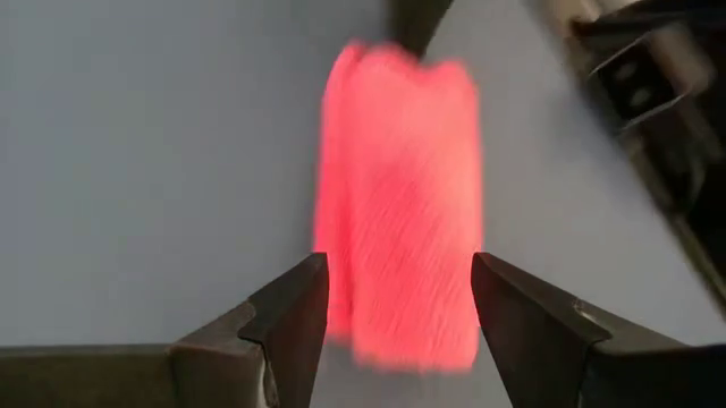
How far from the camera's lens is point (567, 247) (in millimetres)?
214

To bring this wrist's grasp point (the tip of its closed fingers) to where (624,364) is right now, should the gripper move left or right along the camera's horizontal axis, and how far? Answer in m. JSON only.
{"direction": "right", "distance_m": 0.026}

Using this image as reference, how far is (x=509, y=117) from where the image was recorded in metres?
0.226

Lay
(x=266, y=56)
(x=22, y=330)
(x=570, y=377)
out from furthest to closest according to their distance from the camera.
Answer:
(x=266, y=56)
(x=22, y=330)
(x=570, y=377)

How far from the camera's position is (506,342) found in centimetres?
8.5

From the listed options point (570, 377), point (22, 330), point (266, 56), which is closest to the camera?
point (570, 377)

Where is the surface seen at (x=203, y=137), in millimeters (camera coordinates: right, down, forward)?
(-77, -32, 172)

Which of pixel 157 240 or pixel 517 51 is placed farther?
pixel 517 51

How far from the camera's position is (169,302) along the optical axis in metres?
0.148

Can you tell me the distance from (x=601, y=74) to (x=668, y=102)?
4.3cm

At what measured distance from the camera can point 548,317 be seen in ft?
0.225

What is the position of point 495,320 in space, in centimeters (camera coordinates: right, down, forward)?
(3.2, 2.8, 9.1)

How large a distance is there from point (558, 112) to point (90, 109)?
25.8 centimetres

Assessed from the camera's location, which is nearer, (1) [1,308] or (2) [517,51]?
(1) [1,308]

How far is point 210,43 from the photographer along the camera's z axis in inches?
7.24

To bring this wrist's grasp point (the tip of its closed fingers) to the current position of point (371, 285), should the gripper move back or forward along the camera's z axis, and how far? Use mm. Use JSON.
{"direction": "forward", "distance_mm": 33}

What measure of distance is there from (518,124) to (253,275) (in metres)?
0.178

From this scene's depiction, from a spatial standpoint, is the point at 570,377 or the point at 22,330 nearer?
the point at 570,377

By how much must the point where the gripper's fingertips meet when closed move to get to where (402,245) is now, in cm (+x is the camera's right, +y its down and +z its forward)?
(0.4, -0.3, 3.9)

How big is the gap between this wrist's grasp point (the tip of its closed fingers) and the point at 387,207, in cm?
4.6

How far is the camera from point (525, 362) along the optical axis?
0.253 feet

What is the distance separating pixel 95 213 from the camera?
15.3 centimetres

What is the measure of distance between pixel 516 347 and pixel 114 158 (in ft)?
0.565

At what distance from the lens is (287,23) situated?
19.9 centimetres

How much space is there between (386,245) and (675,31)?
0.702 ft

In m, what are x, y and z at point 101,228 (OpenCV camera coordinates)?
(-0.110, 0.009, 0.152)

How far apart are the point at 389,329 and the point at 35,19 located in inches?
8.02
